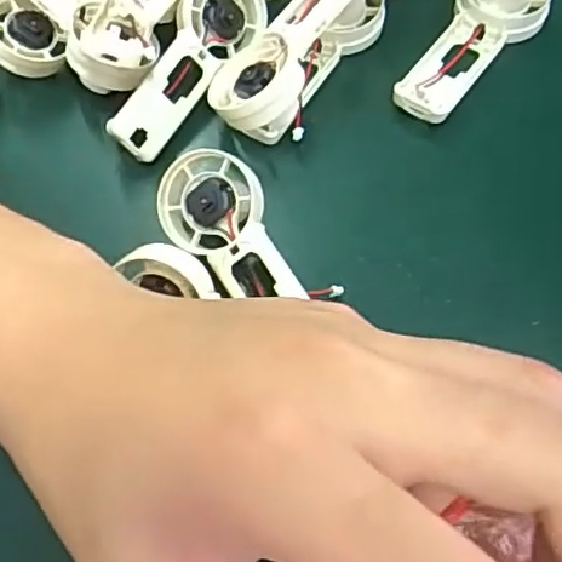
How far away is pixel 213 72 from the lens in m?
0.307

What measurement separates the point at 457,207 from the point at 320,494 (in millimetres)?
201

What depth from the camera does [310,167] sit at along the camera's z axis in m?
0.311

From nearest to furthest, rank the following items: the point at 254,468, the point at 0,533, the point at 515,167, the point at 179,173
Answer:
1. the point at 254,468
2. the point at 0,533
3. the point at 179,173
4. the point at 515,167

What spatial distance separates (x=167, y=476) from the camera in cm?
13.7

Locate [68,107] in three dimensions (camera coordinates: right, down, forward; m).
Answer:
(-0.099, -0.081, 0.321)

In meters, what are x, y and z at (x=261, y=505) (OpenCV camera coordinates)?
(-0.004, 0.039, 0.127)

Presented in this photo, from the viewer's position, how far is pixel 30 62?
0.304 meters

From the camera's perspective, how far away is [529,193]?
0.985 feet

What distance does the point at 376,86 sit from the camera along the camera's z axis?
337 millimetres

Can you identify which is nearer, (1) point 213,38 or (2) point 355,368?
(2) point 355,368

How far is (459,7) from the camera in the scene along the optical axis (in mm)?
325

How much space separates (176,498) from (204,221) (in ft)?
0.494

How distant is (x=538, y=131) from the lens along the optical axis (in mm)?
307

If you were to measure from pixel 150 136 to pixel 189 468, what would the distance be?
192mm

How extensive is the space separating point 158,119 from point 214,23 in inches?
2.06

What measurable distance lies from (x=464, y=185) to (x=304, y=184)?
0.067 meters

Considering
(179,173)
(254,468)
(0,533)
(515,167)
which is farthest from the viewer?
(515,167)

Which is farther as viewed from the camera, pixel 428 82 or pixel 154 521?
pixel 428 82

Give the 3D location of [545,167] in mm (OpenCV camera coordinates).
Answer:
(109, -47, 303)

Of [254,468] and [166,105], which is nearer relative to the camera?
[254,468]

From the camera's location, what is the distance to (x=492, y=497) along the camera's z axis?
0.137 meters

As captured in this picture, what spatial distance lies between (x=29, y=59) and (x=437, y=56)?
0.593 feet
